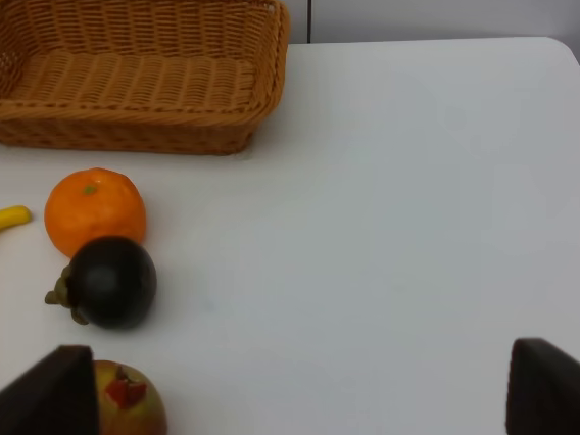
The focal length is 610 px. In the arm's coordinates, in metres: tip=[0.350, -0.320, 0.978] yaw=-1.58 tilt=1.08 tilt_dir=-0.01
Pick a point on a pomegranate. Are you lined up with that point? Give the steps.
Pomegranate: pixel (127, 413)
Where the gripper would land if lowered straight down: below the image
Error right in the image ~ -0.087 m
Error up in the image ~ 0.074 m
Image right, in the arm's axes = (cos(yaw), sin(yaw)) = (cos(-1.58), sin(-1.58)) = (-0.009, -1.000)
Image up, in the arm's axes = (-sin(yaw), cos(yaw)) = (1.000, -0.009)
Move = error right * image right + error up * image up = -0.087 * (-0.009, -1.000) + 0.074 * (1.000, -0.009) = (0.075, 0.086) m
New position = tip + move = (0.350, -0.320) + (0.075, 0.086) = (0.425, -0.234) m
Length of the move = sqrt(0.075**2 + 0.086**2) = 0.114 m
Lined up (within 0.02 m)? 0.114 >= 0.02, so no
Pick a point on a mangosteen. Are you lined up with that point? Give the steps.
Mangosteen: pixel (112, 282)
Where the gripper would land if lowered straight down: below the image
Error right in the image ~ -0.115 m
Error up in the image ~ 0.167 m
Image right, in the arm's axes = (cos(yaw), sin(yaw)) = (cos(-1.58), sin(-1.58)) = (-0.009, -1.000)
Image up, in the arm's axes = (-sin(yaw), cos(yaw)) = (1.000, -0.009)
Move = error right * image right + error up * image up = -0.115 * (-0.009, -1.000) + 0.167 * (1.000, -0.009) = (0.168, 0.113) m
New position = tip + move = (0.350, -0.320) + (0.168, 0.113) = (0.518, -0.207) m
Length of the move = sqrt(0.168**2 + 0.113**2) = 0.202 m
Lined up (within 0.02 m)? 0.202 >= 0.02, so no
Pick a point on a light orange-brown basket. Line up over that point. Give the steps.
Light orange-brown basket: pixel (112, 133)
Where the gripper would land if lowered straight down: below the image
Error right in the image ~ -0.148 m
Error up in the image ~ 0.335 m
Image right, in the arm's axes = (cos(yaw), sin(yaw)) = (cos(-1.58), sin(-1.58)) = (-0.009, -1.000)
Image up, in the arm's axes = (-sin(yaw), cos(yaw)) = (1.000, -0.009)
Move = error right * image right + error up * image up = -0.148 * (-0.009, -1.000) + 0.335 * (1.000, -0.009) = (0.336, 0.145) m
New position = tip + move = (0.350, -0.320) + (0.336, 0.145) = (0.686, -0.175) m
Length of the move = sqrt(0.336**2 + 0.145**2) = 0.366 m
Lined up already (within 0.02 m)? 0.366 >= 0.02, so no
